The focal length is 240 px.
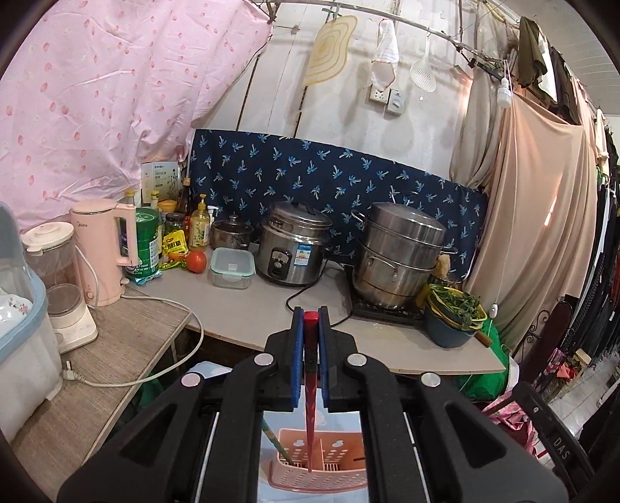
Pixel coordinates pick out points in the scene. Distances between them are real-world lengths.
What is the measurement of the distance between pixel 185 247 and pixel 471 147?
1343mm

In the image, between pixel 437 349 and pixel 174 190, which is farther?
pixel 174 190

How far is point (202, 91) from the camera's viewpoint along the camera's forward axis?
75.6cm

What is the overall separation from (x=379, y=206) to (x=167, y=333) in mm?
691

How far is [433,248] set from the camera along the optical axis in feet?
2.197

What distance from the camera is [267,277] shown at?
0.824 m

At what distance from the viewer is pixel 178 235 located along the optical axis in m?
0.781

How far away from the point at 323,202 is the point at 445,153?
69.8 cm

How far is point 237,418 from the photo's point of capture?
47mm

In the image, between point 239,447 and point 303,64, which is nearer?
point 239,447

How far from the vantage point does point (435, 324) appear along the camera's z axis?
26.66 inches

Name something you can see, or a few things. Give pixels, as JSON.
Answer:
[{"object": "beige curtain", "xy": [550, 217]}]

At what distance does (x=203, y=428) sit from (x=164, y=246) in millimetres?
887

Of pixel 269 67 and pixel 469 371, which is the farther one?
pixel 269 67

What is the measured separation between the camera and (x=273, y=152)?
937 mm

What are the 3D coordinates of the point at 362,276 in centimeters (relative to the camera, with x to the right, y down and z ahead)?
(17.0, 8.2, 76.9)

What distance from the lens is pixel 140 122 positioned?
57.5 cm

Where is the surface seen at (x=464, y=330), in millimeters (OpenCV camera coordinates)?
(471, 243, 593)
